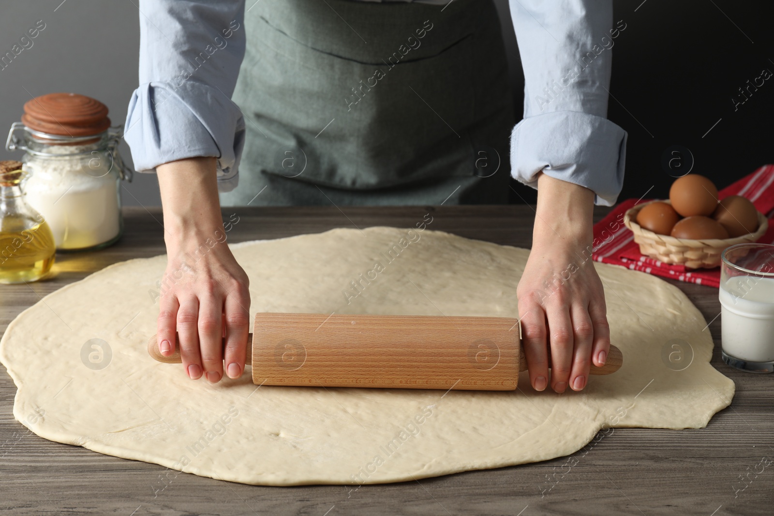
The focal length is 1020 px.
Input: Would a ruler show the jar of flour seen at (72, 169) as wider than 200 mm?
Output: no
Input: How far away from the viewer does the brown egg seen at (699, 228) sit? (in millimetres)
Output: 1148
Input: Guess how far the jar of flour seen at (72, 169) is from the lens. (in millimetres)
Output: 1149
Input: What is the real-world size of the jar of flour seen at (72, 169) at its longest? (in millimetres)
Output: 180
Input: Compute the depth of the wicker basket in camera coordinates. (in millimetres)
Output: 1138
